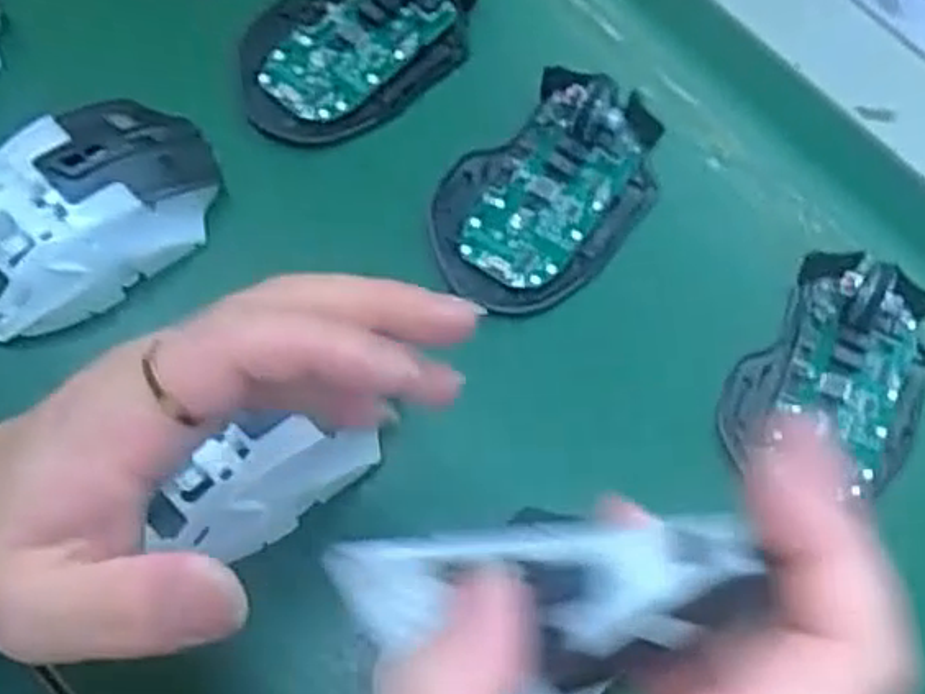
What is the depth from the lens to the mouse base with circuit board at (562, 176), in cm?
44.5
